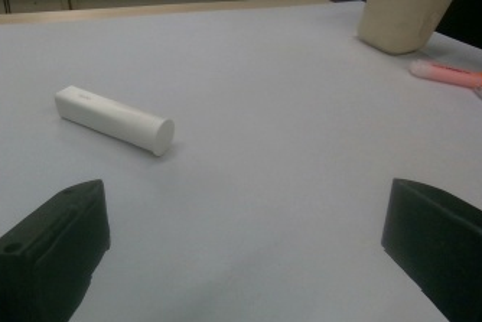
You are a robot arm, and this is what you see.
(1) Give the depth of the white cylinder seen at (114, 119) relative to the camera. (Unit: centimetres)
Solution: 21.2 centimetres
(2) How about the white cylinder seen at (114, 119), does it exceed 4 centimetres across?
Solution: no
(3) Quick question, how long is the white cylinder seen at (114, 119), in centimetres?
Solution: 9.0 centimetres
